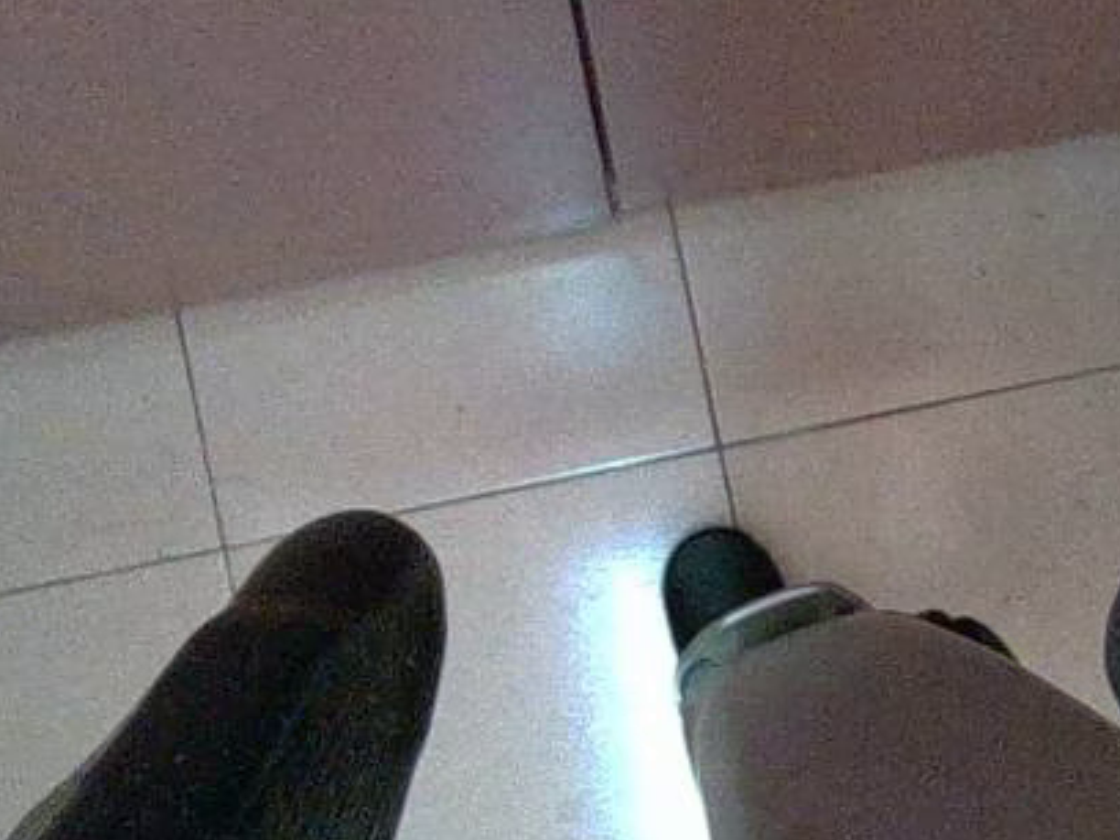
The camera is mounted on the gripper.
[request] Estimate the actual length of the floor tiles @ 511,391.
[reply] 27.3 centimeters.
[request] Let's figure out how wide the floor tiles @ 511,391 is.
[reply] 12.3 centimeters, roughly.
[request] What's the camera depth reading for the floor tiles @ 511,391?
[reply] The depth is 61.3 centimeters.
